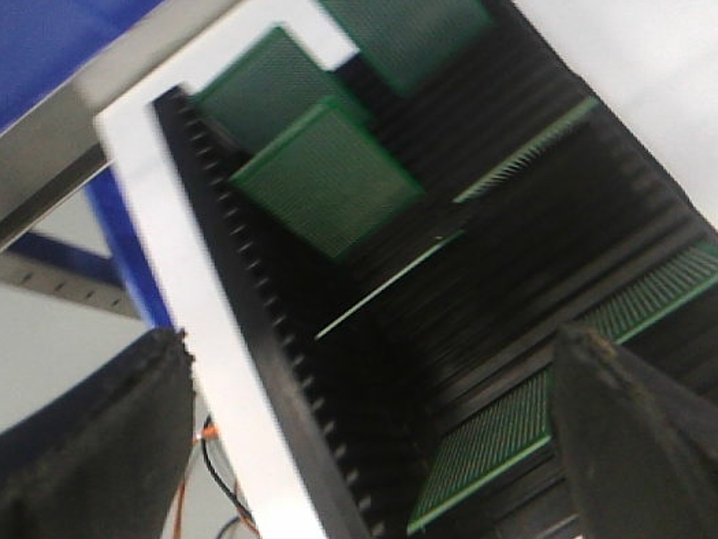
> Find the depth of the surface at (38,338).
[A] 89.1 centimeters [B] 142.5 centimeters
B
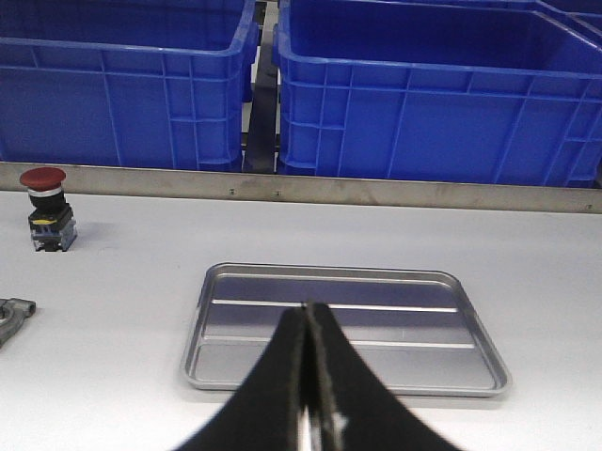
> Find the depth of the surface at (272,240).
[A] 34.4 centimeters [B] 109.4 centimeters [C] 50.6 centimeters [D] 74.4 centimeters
C
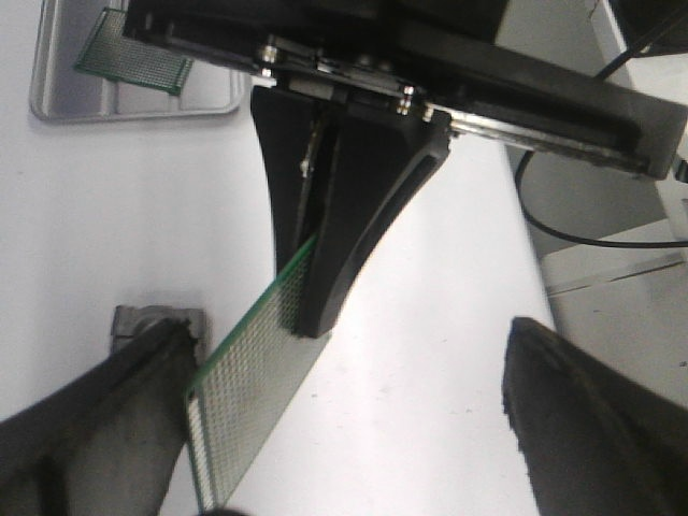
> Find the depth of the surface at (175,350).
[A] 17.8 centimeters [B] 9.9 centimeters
B
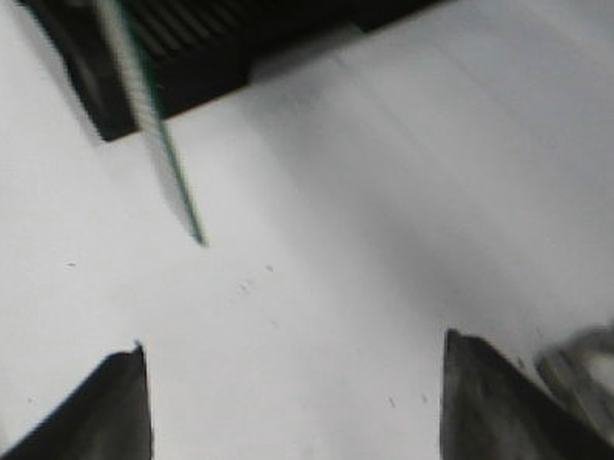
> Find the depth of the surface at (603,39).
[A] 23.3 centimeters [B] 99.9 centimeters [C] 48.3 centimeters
C
